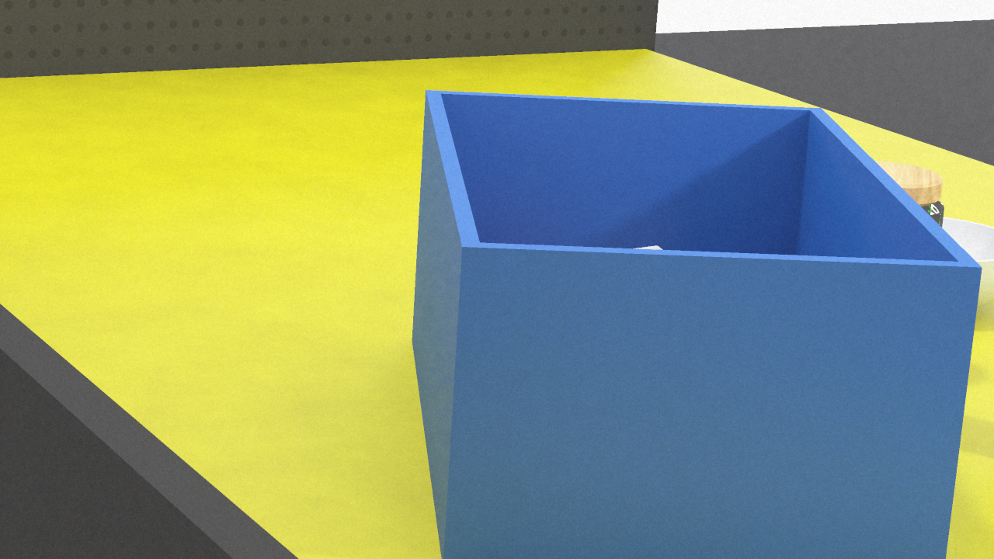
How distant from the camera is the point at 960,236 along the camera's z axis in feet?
5.717

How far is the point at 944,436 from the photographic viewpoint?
1176 mm

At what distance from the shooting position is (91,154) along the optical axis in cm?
198.8

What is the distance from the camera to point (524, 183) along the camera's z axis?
1505mm

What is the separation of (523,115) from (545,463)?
1.260 feet

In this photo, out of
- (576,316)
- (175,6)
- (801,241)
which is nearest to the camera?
(576,316)

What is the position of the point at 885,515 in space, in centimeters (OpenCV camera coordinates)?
(19.9, 12.1, 118.6)

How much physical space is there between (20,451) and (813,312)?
1.355 ft

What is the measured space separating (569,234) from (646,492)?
37.2 centimetres

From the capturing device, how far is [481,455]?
1160 mm

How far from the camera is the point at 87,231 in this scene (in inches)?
68.88

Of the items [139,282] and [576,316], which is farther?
[139,282]

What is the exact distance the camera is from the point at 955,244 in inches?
46.99

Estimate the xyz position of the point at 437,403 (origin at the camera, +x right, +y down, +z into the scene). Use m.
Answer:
(-0.032, 0.068, 1.263)

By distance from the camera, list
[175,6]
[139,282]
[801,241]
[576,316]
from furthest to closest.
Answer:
1. [175,6]
2. [139,282]
3. [801,241]
4. [576,316]

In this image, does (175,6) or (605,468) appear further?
(175,6)

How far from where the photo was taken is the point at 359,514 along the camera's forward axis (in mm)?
1239

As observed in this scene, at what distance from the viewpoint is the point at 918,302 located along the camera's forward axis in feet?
3.788

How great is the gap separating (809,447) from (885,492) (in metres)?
0.048

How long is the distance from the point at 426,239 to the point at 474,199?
0.313 feet

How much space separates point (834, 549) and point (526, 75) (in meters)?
1.321

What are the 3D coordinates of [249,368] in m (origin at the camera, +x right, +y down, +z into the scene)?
(-0.156, 0.056, 1.463)
